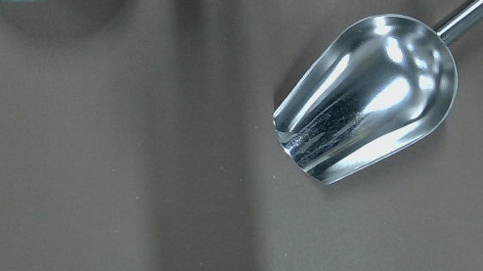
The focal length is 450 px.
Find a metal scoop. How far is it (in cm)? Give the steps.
Pixel: (380, 88)
Edge pixels: (398, 15), (447, 113)
Size in the image = sqrt((447 - 398)^2 + (113 - 15)^2) = 110 px
Real size ≈ 7.9 cm
Depth = focal length * real size / size in the image = 450 * 7.9 / 110 = 32.3 cm
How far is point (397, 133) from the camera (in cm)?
33.5
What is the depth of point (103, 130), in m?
0.376
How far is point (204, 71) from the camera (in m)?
0.375
